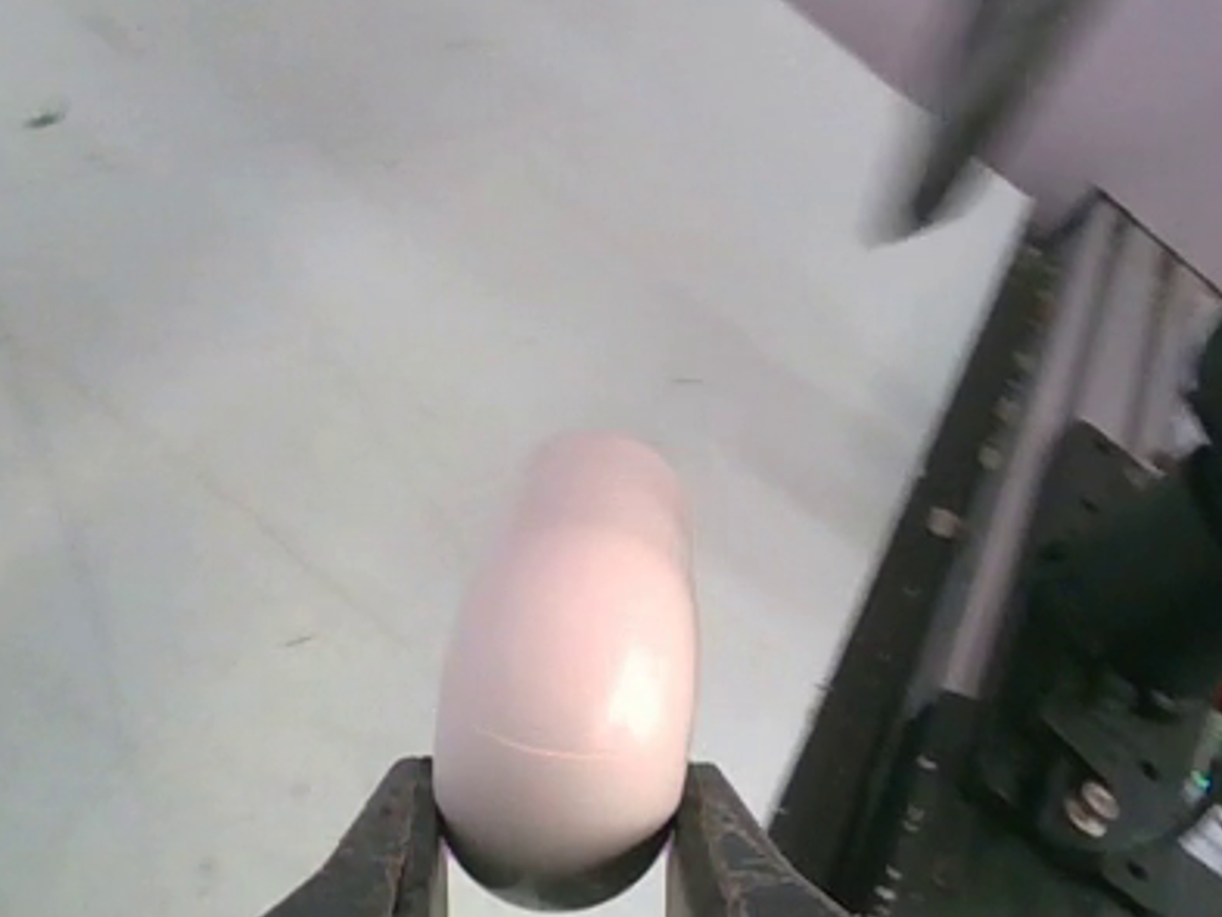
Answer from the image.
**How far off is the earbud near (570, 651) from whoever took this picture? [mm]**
Close to 121 mm.

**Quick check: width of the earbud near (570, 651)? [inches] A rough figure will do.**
I'd put it at 1 in.

